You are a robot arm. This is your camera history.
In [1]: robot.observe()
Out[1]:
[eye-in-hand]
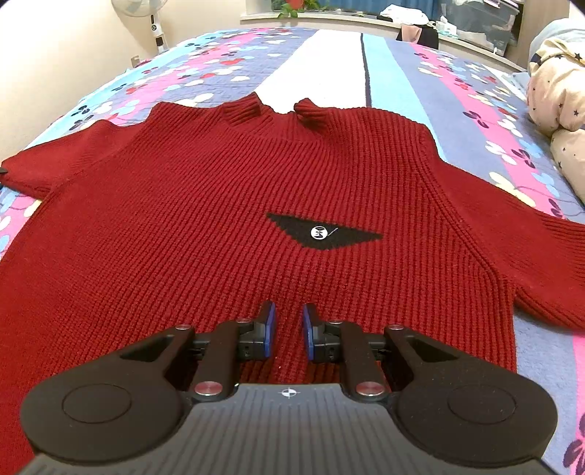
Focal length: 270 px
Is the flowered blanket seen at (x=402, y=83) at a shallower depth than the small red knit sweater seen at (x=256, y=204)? no
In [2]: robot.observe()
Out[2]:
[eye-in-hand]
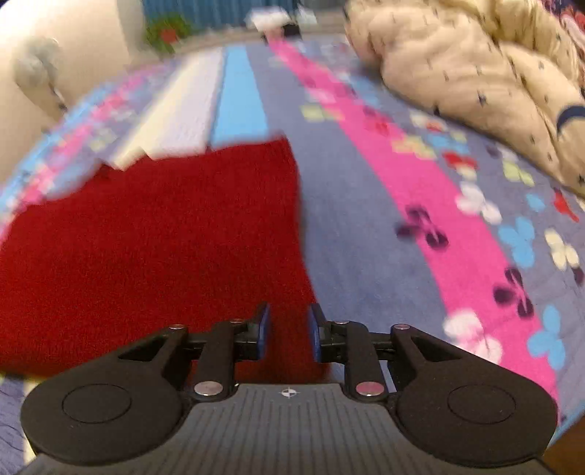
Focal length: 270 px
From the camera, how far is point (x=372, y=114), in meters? About 0.490 m from the camera.
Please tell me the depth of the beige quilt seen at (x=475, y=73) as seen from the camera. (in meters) Roughly 0.364 m from the viewpoint.
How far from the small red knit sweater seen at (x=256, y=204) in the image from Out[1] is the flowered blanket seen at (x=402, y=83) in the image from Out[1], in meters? It comes to 0.512 m.
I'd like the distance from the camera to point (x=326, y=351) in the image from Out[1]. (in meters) Roughly 0.090 m from the viewpoint.
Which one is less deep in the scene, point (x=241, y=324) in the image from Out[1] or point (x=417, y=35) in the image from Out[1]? That would be point (x=241, y=324) in the image from Out[1].
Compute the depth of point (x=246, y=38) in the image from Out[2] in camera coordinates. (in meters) Approximately 1.531 m.
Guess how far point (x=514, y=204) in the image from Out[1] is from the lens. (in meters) About 0.230 m from the camera.
